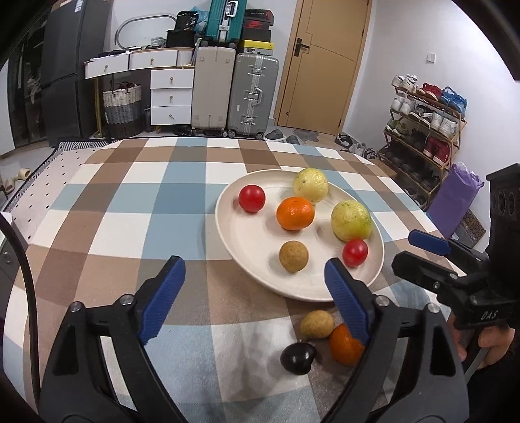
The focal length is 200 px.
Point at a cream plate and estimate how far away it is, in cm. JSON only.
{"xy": [253, 240], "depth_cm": 23.0}
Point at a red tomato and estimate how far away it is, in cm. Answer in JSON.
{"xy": [252, 197], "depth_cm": 24.6}
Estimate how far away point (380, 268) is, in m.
0.183
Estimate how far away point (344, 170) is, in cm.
44.4
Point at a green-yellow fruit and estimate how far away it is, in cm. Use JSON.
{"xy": [351, 221], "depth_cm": 22.2}
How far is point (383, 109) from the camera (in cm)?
168.3
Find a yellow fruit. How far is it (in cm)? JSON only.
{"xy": [317, 325], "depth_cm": 13.8}
